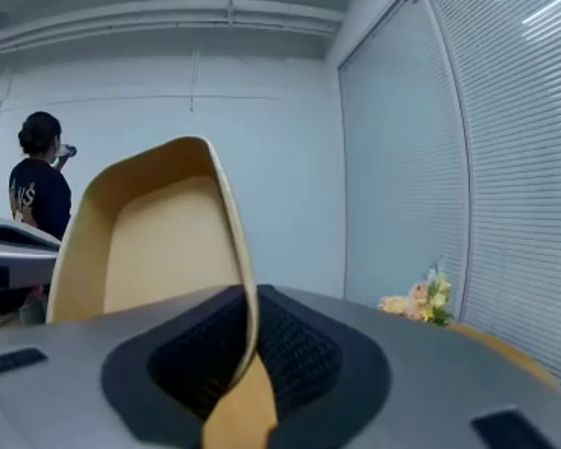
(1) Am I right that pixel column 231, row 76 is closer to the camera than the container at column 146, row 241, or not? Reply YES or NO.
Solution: NO
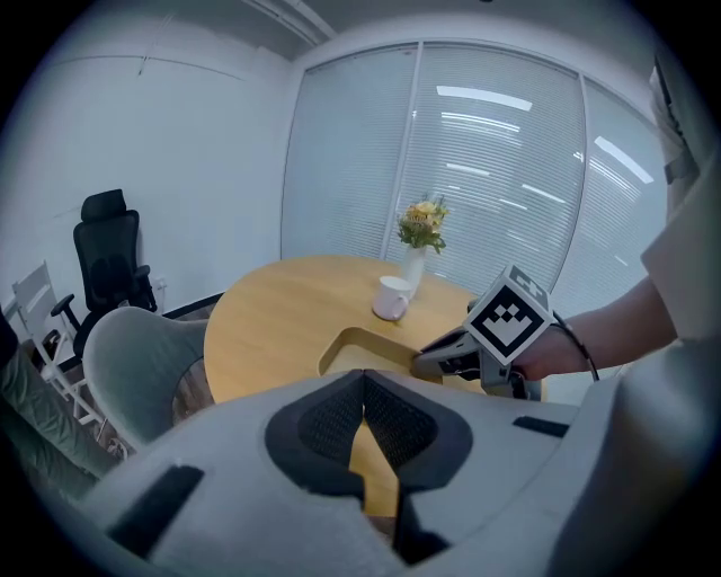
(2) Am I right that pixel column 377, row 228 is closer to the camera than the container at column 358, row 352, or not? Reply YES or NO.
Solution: NO
